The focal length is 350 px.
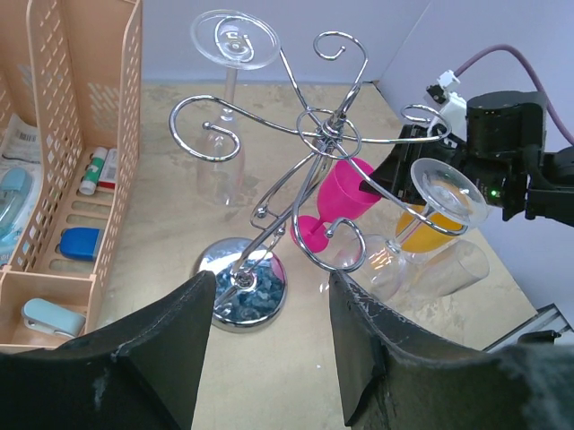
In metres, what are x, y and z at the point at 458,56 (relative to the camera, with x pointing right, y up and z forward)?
(0.400, 0.386, 0.825)

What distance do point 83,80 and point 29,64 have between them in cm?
6.0

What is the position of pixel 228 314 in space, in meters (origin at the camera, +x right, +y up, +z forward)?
(-0.087, -0.133, 0.480)

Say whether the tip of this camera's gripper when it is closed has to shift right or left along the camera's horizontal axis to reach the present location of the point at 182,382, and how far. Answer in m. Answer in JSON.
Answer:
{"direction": "left", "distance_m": 0.023}

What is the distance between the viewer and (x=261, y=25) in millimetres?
285

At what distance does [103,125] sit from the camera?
51.9cm

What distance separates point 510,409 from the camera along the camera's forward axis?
35mm

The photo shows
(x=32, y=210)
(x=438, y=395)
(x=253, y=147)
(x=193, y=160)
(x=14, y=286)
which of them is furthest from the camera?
(x=253, y=147)

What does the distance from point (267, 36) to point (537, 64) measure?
67.6 cm

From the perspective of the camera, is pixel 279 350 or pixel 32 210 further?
pixel 279 350

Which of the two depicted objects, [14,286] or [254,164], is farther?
[254,164]

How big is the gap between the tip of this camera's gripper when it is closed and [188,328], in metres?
0.050

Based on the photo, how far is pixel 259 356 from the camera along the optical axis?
1.590ft

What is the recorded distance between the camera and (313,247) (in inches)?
23.95

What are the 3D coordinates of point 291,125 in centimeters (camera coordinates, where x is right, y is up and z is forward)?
(-0.1, 20.4, 77.2)

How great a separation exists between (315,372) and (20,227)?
16.93 inches

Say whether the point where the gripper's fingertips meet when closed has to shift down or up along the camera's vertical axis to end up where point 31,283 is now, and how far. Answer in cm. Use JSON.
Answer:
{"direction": "down", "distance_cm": 4.5}

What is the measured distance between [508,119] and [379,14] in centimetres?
62.9

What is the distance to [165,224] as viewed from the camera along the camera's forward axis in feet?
1.772

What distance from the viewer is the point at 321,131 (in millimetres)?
275

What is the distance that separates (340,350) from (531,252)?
0.819 metres

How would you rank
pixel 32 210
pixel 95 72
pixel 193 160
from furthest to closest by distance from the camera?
pixel 193 160 → pixel 95 72 → pixel 32 210

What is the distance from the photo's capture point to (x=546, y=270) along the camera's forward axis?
2.411ft

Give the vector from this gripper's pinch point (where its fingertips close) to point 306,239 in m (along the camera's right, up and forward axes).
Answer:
(0.033, -0.012, 0.454)

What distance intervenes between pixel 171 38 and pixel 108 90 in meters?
0.263

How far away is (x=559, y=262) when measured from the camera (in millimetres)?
713

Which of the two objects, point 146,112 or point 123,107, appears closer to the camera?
point 123,107
